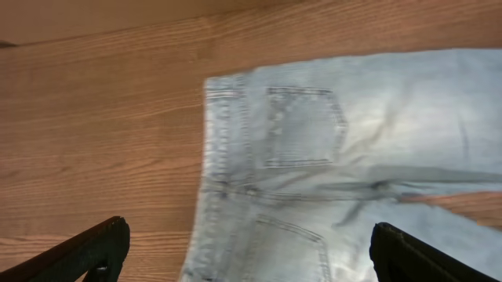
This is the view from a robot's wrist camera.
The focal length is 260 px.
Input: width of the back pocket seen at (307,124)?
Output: Approx. 0.123m
